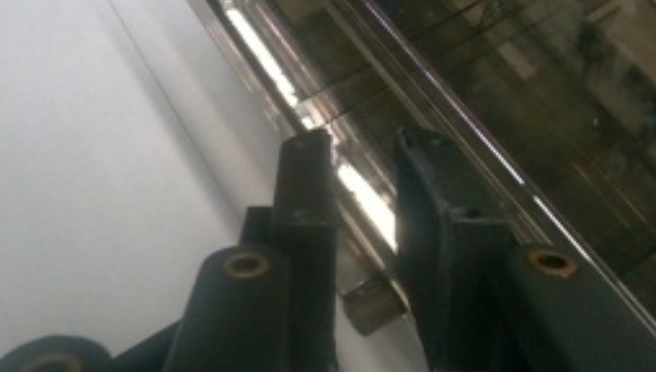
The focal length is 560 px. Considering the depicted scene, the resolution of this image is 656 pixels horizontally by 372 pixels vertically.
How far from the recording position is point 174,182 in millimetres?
225

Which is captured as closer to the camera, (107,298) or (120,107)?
(107,298)

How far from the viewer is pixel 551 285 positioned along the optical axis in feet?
0.221

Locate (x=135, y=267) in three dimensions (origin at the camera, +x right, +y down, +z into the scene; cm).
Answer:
(-7.3, 3.1, 21.4)

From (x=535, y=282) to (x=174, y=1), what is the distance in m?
0.233

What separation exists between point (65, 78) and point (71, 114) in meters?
0.019

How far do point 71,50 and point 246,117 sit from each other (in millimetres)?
90

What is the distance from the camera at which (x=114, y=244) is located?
8.56 inches

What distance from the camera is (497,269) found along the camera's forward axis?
2.91 inches

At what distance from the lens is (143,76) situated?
0.796 feet

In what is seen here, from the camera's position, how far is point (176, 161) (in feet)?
0.749

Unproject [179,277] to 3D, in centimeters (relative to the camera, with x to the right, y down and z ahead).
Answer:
(-5.6, 3.4, 21.2)

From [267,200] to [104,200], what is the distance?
6.6cm

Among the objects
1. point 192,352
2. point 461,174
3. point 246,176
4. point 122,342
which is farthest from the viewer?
point 246,176

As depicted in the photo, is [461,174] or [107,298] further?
[107,298]

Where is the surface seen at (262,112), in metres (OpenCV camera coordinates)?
(-0.028, -0.031, 0.235)

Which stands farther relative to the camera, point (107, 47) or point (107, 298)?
point (107, 47)

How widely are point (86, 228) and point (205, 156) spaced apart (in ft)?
0.177

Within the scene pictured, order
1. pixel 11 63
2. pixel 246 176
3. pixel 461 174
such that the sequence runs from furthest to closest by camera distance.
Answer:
1. pixel 11 63
2. pixel 246 176
3. pixel 461 174

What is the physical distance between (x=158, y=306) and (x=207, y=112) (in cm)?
8.1

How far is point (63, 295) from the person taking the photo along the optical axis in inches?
8.32

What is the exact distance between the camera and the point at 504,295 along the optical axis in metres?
0.070

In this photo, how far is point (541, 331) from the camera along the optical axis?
2.40 inches
